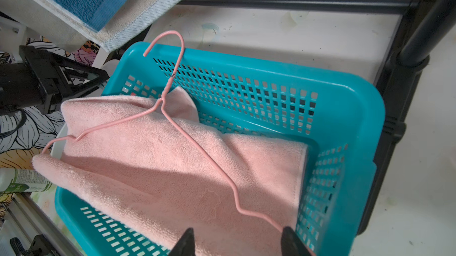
Across and up/down, how far is the basket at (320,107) from where the TCP is pointing? Answer in a sentence.
The lateral and vertical move bringing the gripper in line with the basket is 8.3 cm right and 3.7 cm up.
hmm, the pink towel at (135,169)... left of my hand or right? Answer in a sentence.
Relative to the gripper, the pink towel is on the left.
What's the approach distance from the fingertips to the basket? Answer in a sentence.
Only counting the approach direction, the basket is forward of the fingertip plane by 10.6 cm.
If the gripper moves 27 cm in the direction it points, is it still short of the pink towel, or not? True or false?
False
